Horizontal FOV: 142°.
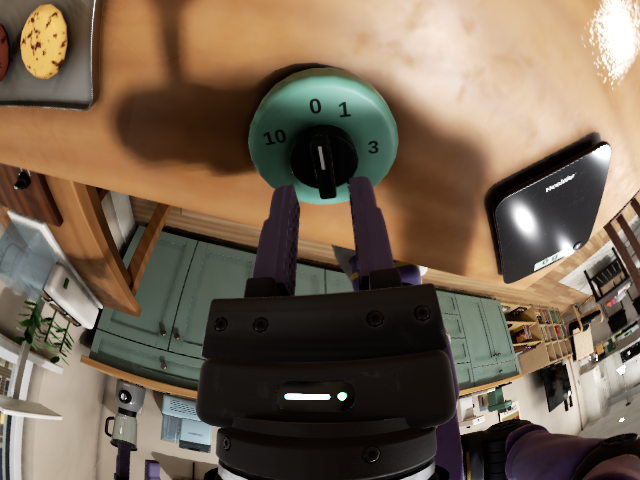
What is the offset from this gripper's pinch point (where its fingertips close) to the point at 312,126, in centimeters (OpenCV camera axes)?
(-0.6, -4.1, 0.8)

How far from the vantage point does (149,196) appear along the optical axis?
21.2 cm

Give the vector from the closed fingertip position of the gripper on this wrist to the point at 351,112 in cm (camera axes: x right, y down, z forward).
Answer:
(1.6, -4.7, 0.3)

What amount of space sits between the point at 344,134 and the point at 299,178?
0.038 m

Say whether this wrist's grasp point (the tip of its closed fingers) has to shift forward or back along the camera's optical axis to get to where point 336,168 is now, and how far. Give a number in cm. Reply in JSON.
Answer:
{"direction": "forward", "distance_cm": 1.8}

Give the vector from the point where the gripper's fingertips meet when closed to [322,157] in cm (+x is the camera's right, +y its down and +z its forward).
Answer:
(0.0, -1.9, -0.1)

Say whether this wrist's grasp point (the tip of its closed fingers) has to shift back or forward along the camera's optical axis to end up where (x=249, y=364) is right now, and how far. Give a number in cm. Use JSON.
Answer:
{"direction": "back", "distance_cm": 6.7}

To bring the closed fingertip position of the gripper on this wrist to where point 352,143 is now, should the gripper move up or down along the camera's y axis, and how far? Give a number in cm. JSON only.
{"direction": "up", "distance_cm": 3.0}

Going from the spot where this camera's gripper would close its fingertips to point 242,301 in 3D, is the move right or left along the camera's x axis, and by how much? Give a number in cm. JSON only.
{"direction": "left", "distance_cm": 2.5}

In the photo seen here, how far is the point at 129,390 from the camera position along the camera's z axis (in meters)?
0.856

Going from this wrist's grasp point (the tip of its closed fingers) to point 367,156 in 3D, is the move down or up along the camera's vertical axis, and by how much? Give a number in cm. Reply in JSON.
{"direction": "up", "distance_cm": 2.9}

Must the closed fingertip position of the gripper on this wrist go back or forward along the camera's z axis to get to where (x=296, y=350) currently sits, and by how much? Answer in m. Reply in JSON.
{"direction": "back", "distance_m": 0.066}

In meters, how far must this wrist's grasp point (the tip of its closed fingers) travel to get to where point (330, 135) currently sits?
0.032

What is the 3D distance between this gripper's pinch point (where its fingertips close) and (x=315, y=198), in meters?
0.054

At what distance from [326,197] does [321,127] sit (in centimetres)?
4.1

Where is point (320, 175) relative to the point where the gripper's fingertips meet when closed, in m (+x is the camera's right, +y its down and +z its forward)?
(-0.001, -0.011, 0.009)

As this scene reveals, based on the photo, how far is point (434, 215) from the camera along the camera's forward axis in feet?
0.778

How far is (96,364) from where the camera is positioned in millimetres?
706

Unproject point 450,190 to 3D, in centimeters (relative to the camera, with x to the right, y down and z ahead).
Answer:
(11.9, -4.5, 21.1)

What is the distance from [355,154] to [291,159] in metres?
0.036
